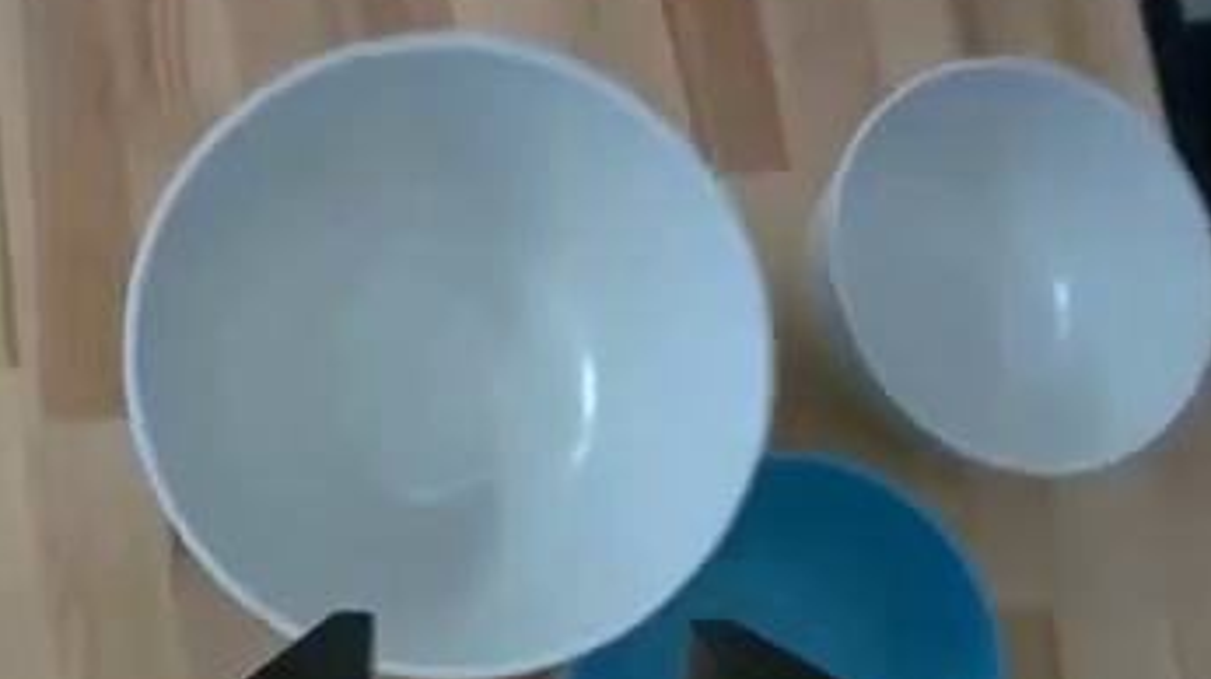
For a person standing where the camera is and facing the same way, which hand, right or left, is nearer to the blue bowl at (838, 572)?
right
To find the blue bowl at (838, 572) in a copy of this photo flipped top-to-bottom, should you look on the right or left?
right
